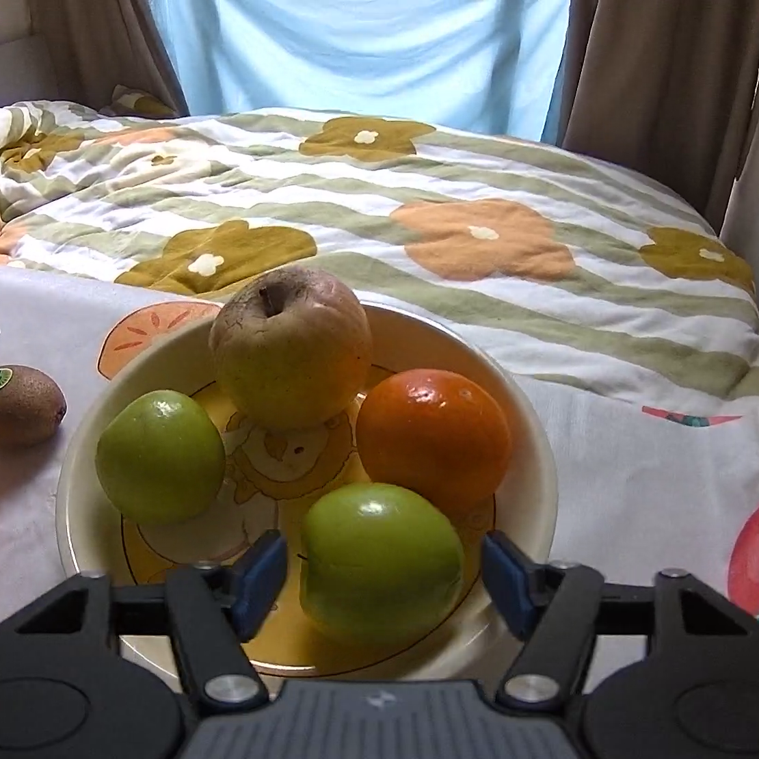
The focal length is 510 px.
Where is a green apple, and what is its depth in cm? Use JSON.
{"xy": [380, 564], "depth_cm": 12.3}
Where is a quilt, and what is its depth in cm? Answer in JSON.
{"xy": [443, 205], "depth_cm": 79.4}
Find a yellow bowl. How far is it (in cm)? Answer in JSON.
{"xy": [532, 438], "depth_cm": 20.1}
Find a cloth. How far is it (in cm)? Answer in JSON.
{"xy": [634, 492], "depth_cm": 22.4}
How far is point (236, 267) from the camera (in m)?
0.672
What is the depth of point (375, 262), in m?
0.667
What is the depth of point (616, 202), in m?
0.860
